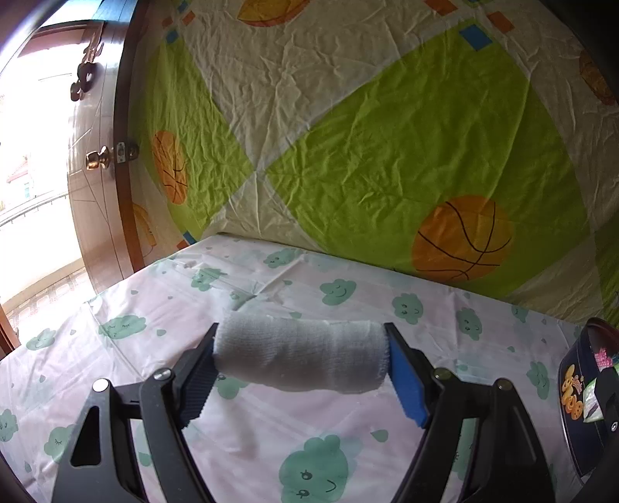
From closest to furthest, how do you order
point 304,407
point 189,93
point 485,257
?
point 304,407, point 485,257, point 189,93

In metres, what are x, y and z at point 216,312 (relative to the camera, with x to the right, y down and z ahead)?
(-0.100, 0.056, 0.259)

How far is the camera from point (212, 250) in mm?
414

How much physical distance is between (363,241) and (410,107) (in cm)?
19.9

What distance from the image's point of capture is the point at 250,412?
15.4 centimetres

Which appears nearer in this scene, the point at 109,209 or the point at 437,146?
the point at 437,146

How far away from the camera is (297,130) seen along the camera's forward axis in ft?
0.955

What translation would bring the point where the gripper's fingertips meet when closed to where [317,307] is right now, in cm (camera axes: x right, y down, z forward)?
(1.9, 1.6, 15.1)

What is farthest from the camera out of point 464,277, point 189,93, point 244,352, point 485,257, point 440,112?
point 189,93

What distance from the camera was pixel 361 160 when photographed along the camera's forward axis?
0.910 ft

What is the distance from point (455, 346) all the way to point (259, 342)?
0.236 meters

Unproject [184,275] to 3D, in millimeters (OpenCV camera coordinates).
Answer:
(-178, 16, 327)

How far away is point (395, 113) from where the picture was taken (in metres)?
0.230

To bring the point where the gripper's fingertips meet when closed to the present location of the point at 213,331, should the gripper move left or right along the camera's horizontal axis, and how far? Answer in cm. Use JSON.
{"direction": "left", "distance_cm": 4.1}

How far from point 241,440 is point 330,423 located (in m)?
0.067

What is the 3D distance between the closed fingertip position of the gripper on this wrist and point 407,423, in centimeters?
12.5

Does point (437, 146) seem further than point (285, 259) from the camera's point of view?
No

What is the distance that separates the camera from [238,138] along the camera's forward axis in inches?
13.09

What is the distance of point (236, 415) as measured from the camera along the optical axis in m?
0.150

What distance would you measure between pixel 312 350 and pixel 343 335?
0.015 meters

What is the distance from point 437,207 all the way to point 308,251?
0.224 metres

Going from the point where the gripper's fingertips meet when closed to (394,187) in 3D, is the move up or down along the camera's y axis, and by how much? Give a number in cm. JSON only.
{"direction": "up", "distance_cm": 13.3}

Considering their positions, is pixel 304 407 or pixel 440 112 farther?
pixel 440 112

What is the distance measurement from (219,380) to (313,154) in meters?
0.292

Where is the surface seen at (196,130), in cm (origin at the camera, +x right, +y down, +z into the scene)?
(-19.6, -24.9, 35.5)

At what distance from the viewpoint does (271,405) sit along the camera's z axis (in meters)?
0.162

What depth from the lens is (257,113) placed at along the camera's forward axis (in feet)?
0.988
